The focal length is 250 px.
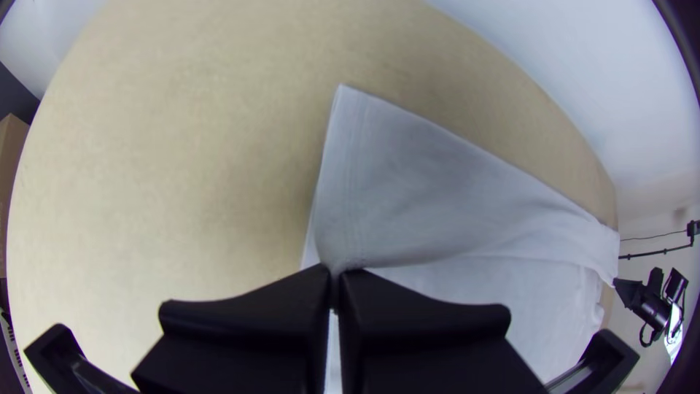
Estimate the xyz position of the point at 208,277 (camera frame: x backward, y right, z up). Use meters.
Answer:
(-0.122, -0.070, -0.043)

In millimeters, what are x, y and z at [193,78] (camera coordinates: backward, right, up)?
(-135, -94, 81)

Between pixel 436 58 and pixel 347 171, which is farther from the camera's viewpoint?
pixel 436 58

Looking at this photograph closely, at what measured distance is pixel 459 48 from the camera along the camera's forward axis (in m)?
0.21

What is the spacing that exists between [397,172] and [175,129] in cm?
14.4

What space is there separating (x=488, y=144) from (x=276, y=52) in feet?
0.64

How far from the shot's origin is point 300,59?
0.518 feet

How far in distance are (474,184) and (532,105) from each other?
0.21 meters

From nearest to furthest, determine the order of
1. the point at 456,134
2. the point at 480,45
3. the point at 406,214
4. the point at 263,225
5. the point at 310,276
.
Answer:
the point at 310,276
the point at 263,225
the point at 406,214
the point at 456,134
the point at 480,45

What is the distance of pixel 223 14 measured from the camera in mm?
147

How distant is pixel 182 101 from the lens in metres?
0.13

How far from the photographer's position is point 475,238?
17.5 cm

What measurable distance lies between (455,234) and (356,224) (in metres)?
0.08

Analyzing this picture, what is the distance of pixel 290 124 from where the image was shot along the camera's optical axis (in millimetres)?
149

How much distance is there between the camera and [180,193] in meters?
0.12

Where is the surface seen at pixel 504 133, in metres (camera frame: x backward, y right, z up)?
(-0.210, 0.176, 0.068)

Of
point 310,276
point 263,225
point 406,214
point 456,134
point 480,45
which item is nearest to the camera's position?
point 310,276

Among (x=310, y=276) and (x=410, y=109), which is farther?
(x=410, y=109)

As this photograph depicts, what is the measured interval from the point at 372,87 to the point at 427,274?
0.14 m

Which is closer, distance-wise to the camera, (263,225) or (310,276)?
(310,276)

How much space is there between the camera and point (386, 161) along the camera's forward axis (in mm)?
160

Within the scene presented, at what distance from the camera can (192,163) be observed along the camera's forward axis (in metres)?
0.13

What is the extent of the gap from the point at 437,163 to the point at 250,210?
13.1cm
